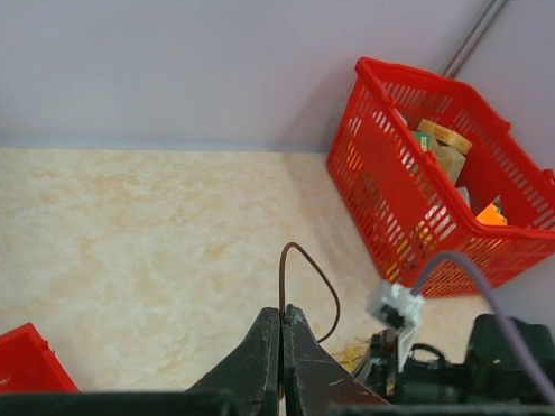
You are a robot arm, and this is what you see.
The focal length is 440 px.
(1) Judging by the image, how wide do you think the red basket @ (410, 213) is (meters)?
Solution: The width of the red basket @ (410, 213) is 0.475 metres.
(2) For this image, determine the depth of the red basket @ (410, 213). [meters]
Solution: The range from the camera to the red basket @ (410, 213) is 0.731 metres.
